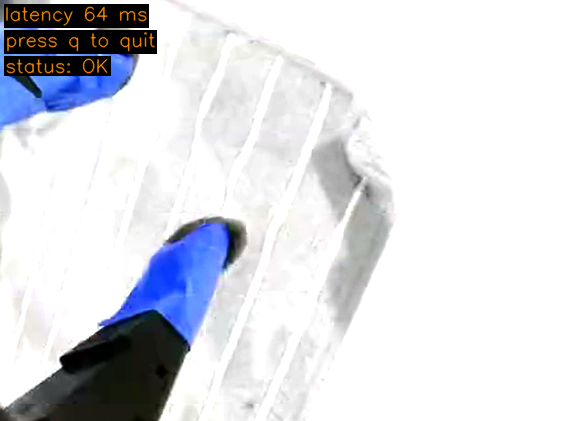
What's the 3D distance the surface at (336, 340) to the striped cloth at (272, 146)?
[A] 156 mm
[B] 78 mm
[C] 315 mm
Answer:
B
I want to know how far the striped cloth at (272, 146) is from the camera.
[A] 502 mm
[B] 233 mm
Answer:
B
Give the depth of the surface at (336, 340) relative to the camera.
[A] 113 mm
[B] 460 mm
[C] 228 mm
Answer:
C
